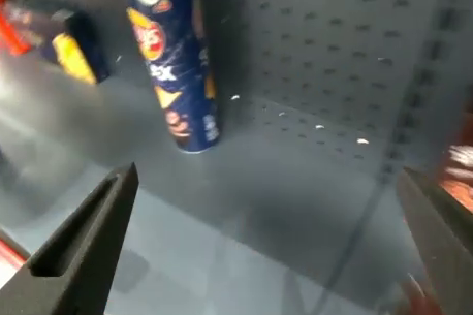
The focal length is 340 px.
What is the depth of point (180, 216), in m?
0.390
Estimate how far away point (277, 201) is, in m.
0.392
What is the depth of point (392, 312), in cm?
30.8
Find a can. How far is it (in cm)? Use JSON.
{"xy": [166, 20], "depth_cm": 30.1}
